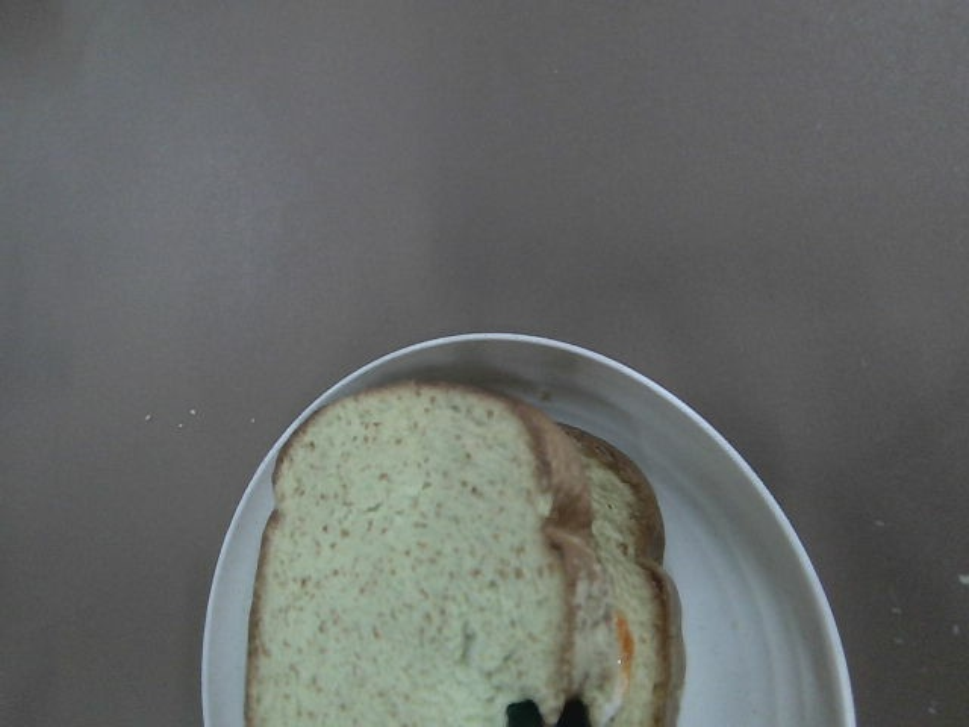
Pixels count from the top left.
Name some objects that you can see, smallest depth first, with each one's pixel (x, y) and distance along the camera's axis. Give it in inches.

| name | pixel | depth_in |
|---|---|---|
| bread sandwich | [432, 553] | 6.8 |
| white plate | [763, 647] | 7.2 |

